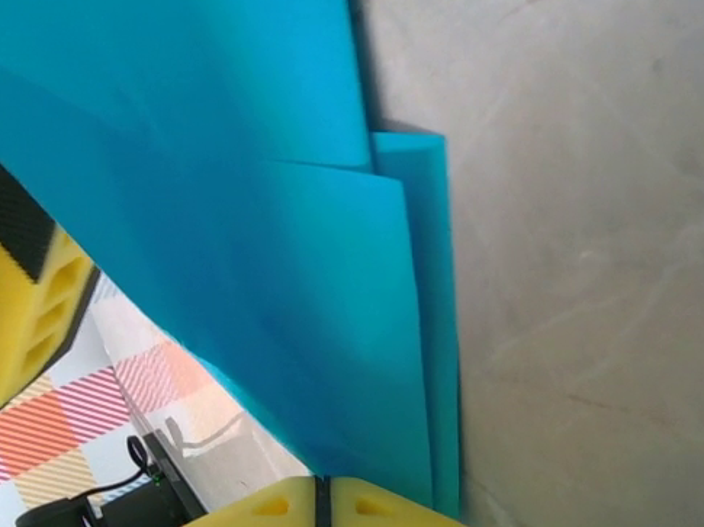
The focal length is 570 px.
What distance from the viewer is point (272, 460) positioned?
0.600 ft

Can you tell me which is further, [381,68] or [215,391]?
[215,391]

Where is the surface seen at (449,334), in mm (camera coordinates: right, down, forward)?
(13, 9, 76)

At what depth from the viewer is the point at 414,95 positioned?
66 mm

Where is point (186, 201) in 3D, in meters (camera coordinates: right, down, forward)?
(-0.026, -0.010, 0.090)

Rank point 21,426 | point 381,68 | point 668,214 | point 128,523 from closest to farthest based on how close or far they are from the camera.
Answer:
1. point 668,214
2. point 381,68
3. point 128,523
4. point 21,426

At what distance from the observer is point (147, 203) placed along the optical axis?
9.1 centimetres

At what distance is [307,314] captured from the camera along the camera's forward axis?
0.090 m

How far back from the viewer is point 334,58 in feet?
0.232

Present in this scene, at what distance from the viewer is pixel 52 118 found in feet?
0.274

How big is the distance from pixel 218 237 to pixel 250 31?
0.032 metres

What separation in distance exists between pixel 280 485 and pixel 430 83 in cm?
5.9

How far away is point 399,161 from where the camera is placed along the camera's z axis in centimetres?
7.1

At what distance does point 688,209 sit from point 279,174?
0.170 ft

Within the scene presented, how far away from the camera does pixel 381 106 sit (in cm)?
7.2

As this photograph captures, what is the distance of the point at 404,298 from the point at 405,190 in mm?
15

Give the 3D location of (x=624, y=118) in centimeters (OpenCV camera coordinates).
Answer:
(2.2, -1.1, 4.7)

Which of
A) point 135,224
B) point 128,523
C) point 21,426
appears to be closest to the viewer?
point 135,224

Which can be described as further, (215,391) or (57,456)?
(57,456)

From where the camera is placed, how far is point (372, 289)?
8.1cm

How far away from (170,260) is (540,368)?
0.062 metres

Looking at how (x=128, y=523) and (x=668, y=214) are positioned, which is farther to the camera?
(x=128, y=523)

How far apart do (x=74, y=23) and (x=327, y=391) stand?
67 millimetres
